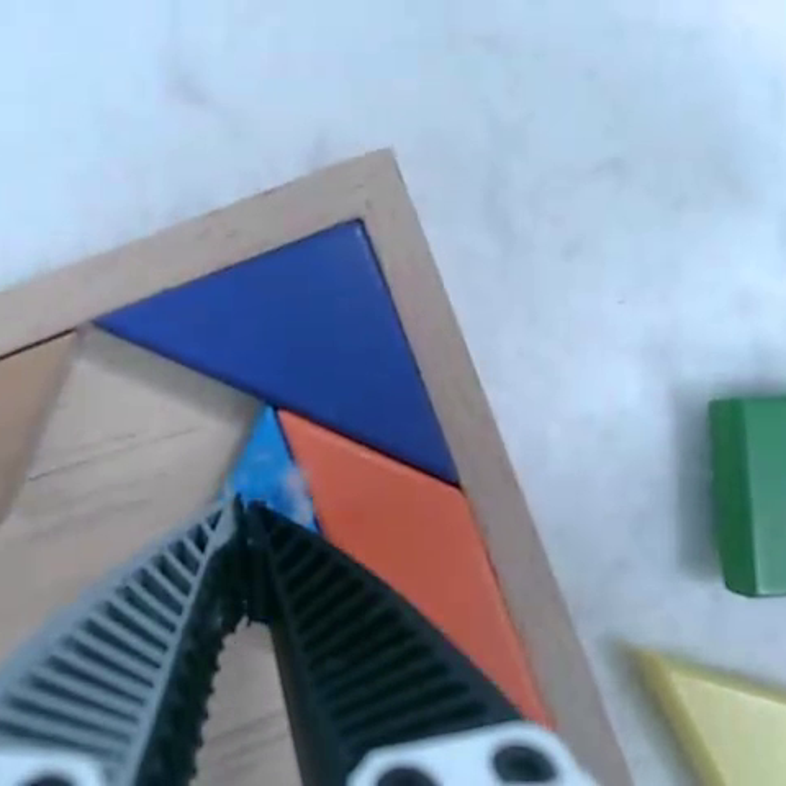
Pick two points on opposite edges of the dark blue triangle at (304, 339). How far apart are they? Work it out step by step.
Actual size ≈ 3.4 cm
Opposite edges: (276, 405), (357, 222)
Apparent size = √((357 − 276)² + (405 − 222)²) = 200 px
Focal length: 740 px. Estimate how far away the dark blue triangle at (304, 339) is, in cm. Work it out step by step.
Distance = focal length × actual size / apparent size = 740 × 3.4 / 200 = 12.6 cm
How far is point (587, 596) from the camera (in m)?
0.14
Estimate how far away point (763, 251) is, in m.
0.14
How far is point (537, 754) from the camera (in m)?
0.07
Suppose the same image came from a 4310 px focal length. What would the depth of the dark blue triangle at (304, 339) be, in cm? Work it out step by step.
Distance = focal length × actual size / apparent size = 4310 × 3.4 / 200 = 73.3 cm
